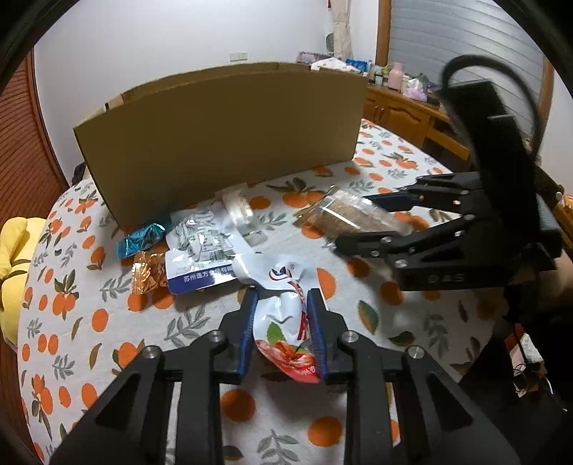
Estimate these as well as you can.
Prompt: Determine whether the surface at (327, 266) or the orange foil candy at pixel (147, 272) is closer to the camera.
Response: The orange foil candy at pixel (147, 272).

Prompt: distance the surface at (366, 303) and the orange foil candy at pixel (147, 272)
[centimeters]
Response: 16.1 cm.

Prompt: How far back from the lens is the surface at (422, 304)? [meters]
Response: 0.142 m.

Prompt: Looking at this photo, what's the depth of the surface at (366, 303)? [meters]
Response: 0.145 m.

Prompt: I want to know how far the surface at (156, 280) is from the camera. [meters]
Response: 0.136 m.

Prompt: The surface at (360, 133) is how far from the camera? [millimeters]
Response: 369 mm.

